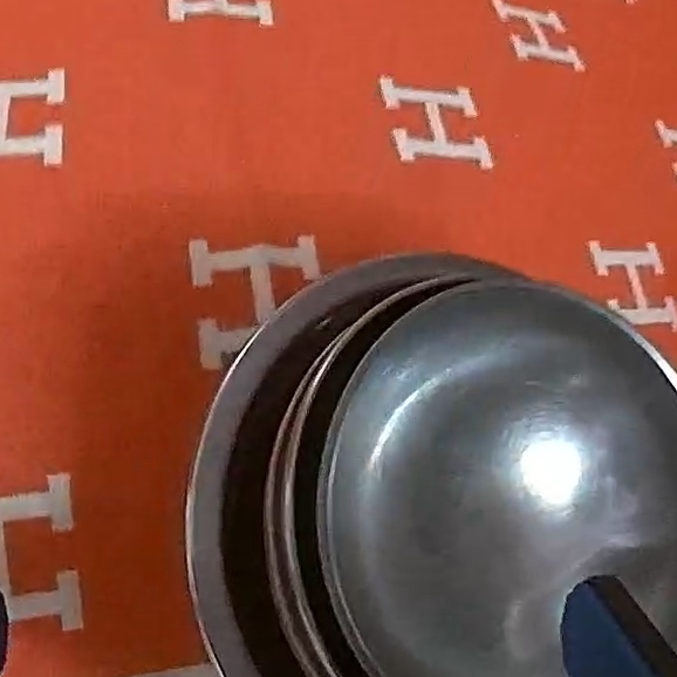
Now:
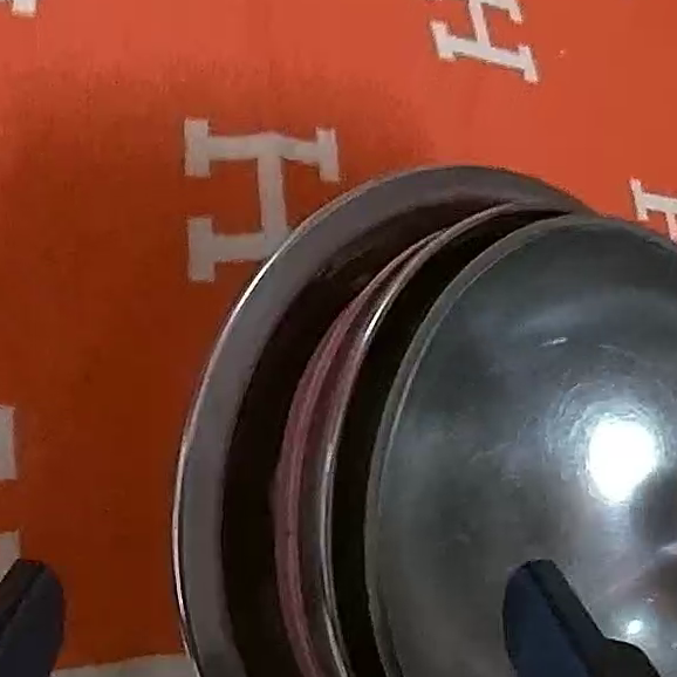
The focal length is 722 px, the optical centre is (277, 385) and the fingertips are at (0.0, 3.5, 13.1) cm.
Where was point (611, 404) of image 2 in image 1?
[540, 438]
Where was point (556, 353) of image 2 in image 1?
[481, 398]
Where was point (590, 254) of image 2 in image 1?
[497, 311]
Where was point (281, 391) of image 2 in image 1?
[264, 448]
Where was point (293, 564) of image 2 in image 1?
[280, 583]
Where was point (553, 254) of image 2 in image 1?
[459, 314]
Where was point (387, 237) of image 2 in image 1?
[339, 317]
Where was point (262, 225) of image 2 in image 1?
[257, 320]
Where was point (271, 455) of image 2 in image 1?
[260, 498]
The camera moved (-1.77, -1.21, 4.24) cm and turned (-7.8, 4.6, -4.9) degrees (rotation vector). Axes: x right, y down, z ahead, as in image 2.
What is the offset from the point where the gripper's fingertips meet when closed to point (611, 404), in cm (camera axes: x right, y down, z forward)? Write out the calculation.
In image 1: (540, 438)
Lens distortion: too large to triangulate
Estimated depth ≈ 13.4 cm
Right of the camera ≈ 6.7 cm
Down from the camera ≈ 0.4 cm
From the fingertips = (right, down, depth) − fingertips = (6.7, 0.4, 13.4) − (0.0, 3.5, 13.1) = (6.7, -3.1, 0.3) cm
Between the fingers? no
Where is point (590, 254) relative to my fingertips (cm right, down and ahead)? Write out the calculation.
In image 1: (497, 311)
Lens distortion: too large to triangulate
Estimated depth ≈ 12.4 cm
Right of the camera ≈ 5.9 cm
Down from the camera ≈ -2.4 cm
From the fingertips = (right, down, depth) − fingertips = (5.9, -2.4, 12.4) − (0.0, 3.5, 13.1) = (5.9, -5.9, -0.7) cm
Between the fingers? no
